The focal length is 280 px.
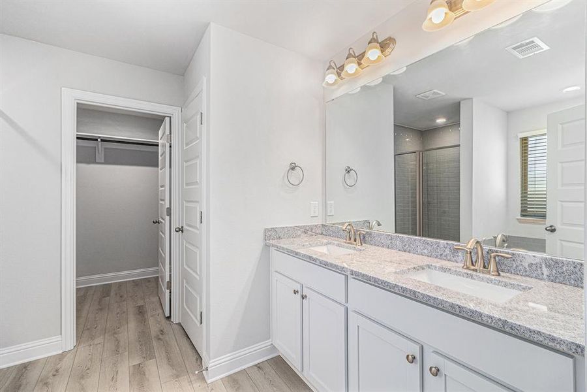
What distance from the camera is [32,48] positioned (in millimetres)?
2141

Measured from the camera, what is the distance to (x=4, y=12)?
1.80 metres

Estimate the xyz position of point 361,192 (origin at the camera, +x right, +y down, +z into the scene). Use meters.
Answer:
(0.52, -0.03, 2.17)

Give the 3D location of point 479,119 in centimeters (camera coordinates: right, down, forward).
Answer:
(97, -40, 148)

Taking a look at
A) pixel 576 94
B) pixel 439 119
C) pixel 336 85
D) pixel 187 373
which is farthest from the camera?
pixel 336 85

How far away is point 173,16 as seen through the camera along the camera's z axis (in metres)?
1.84

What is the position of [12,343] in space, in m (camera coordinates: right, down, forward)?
(-2.06, 1.08, 2.08)

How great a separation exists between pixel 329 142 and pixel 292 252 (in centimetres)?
104

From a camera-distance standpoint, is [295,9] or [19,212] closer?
[295,9]

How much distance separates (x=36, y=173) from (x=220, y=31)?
175cm

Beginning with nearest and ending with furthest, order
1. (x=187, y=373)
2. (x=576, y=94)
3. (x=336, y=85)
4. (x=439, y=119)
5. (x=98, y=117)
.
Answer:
(x=576, y=94)
(x=439, y=119)
(x=187, y=373)
(x=336, y=85)
(x=98, y=117)

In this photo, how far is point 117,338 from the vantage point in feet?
7.93

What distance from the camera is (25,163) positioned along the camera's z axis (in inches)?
83.4

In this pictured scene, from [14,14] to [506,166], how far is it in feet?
9.92

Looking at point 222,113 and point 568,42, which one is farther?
point 222,113

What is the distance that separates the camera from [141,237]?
4090 millimetres

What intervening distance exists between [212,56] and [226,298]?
65.5 inches

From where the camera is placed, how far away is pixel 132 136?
12.6 feet

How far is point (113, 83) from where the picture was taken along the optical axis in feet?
8.00

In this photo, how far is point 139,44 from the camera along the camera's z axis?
2188mm

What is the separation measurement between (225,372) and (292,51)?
7.98 feet

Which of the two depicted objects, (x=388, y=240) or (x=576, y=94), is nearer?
(x=576, y=94)

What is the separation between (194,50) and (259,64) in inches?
23.3
